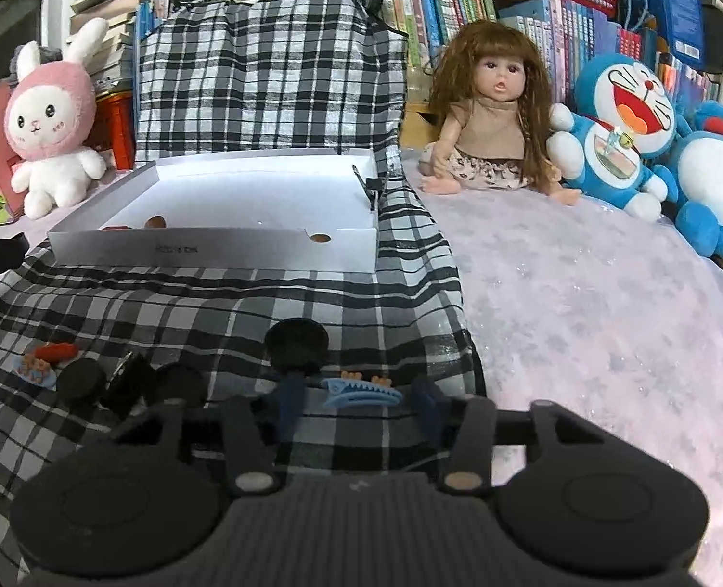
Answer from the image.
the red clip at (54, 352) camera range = 16.5 cm
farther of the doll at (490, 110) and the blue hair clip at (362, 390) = the doll
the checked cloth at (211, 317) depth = 20.0 cm
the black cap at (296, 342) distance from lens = 18.9 cm
